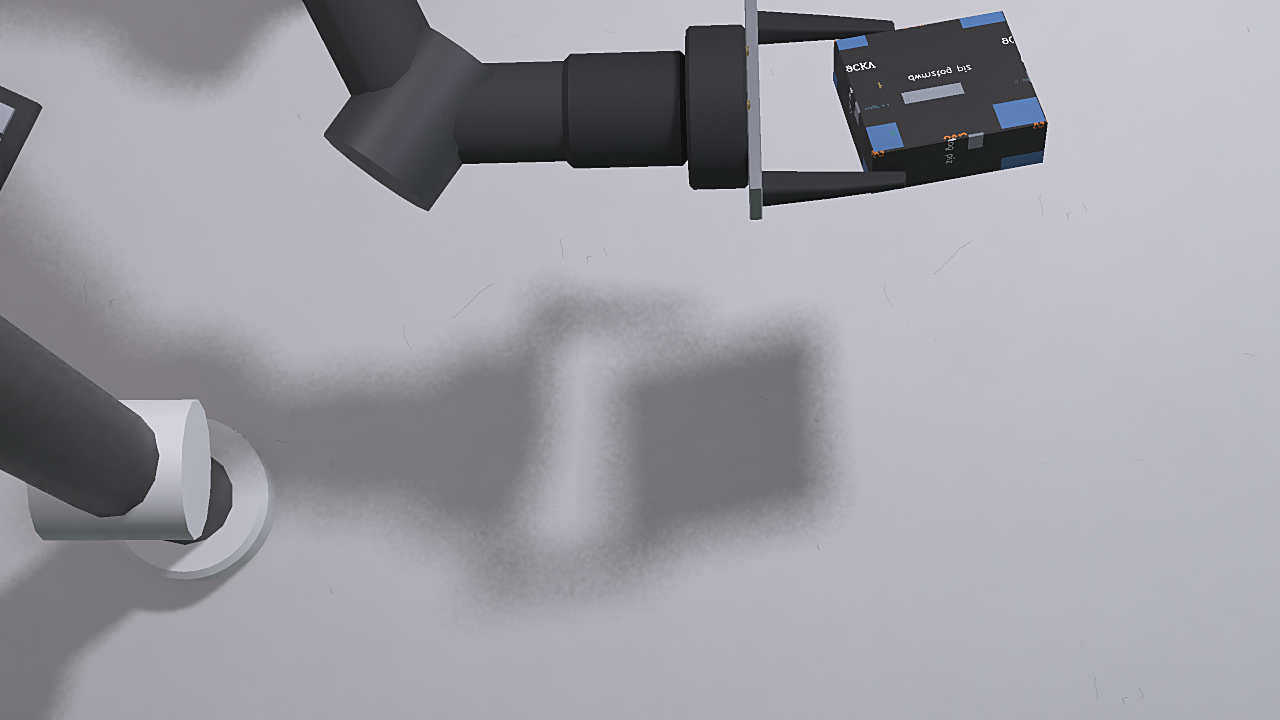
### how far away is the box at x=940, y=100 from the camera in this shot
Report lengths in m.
approximately 1.12 m

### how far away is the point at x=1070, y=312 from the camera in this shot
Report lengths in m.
approximately 1.39 m

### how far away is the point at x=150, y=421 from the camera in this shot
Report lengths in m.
approximately 1.19 m

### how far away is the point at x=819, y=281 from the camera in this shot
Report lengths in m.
approximately 1.40 m

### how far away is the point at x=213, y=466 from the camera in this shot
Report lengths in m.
approximately 1.32 m

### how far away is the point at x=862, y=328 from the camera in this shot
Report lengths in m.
approximately 1.40 m

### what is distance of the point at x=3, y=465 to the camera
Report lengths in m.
approximately 1.02 m

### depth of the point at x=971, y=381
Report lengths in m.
approximately 1.39 m

